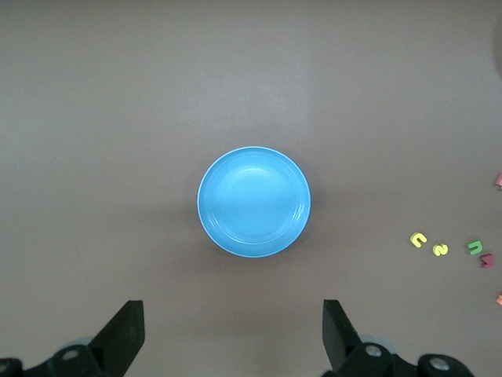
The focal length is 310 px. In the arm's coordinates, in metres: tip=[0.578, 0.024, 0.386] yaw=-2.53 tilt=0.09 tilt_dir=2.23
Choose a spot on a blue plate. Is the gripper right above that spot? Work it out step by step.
Blue plate: pixel (253, 199)
Where the gripper would land: (246, 187)
Error right in the image: about 0.013 m
Error up in the image: about -0.022 m
Image right, in the arm's axes = (cos(yaw), sin(yaw)) = (cos(-2.53), sin(-2.53)) = (-0.819, -0.574)
Image up, in the arm's axes = (-sin(yaw), cos(yaw)) = (0.574, -0.819)
Move = error right * image right + error up * image up = 0.013 * (-0.819, -0.574) + (-0.022) * (0.574, -0.819) = (-0.023, 0.011) m
Goal = tip + move = (0.578, 0.024) + (-0.023, 0.011) = (0.555, 0.035) m
Length of the move = sqrt((-0.023)^2 + 0.011^2) = 0.025 m
Lined up (within 0.02 m)? 0.025 >= 0.02, so no
